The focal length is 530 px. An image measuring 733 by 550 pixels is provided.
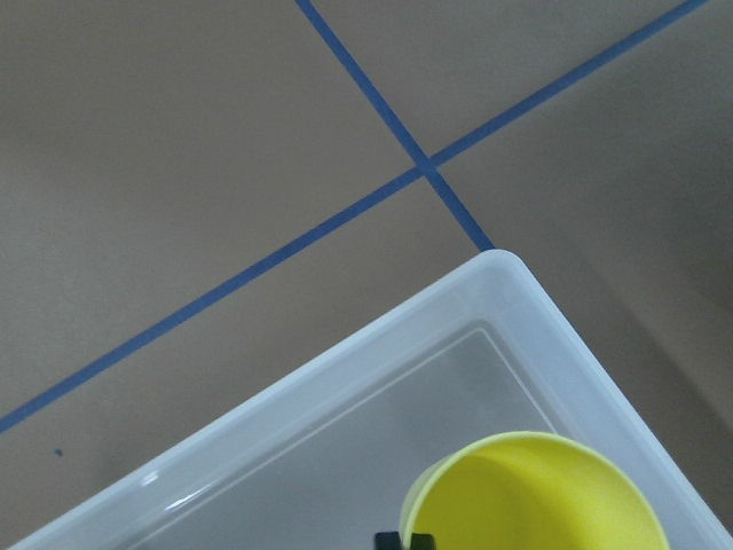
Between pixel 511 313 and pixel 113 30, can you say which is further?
pixel 113 30

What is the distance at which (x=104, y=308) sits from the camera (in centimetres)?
38.2

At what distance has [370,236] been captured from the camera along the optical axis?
372mm

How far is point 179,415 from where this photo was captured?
35.2cm

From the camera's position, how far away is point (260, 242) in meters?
0.382

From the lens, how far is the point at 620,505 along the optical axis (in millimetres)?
201

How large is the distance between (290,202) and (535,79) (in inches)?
7.91

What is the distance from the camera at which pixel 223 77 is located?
1.404ft

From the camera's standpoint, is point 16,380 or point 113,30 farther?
point 113,30

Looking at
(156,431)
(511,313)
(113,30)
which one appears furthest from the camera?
(113,30)

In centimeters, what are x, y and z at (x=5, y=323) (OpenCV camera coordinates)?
(-26.5, 3.3, 38.9)

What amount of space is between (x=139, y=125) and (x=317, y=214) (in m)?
0.171

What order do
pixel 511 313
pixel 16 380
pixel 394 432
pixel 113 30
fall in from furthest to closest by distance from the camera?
1. pixel 113 30
2. pixel 16 380
3. pixel 394 432
4. pixel 511 313

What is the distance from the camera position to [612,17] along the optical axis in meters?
0.397

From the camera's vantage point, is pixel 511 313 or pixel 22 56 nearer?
pixel 511 313

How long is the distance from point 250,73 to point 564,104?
0.242 m

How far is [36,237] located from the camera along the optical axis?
40.7cm

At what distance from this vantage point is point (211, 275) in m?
0.379

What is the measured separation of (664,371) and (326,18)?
14.11 inches

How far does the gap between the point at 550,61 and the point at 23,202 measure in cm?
41.9

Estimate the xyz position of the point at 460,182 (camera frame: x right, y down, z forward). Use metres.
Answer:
(0.066, -0.067, 0.375)

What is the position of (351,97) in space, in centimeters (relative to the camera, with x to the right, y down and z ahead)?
(-1.2, -13.8, 40.7)

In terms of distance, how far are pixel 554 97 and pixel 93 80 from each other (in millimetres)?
371
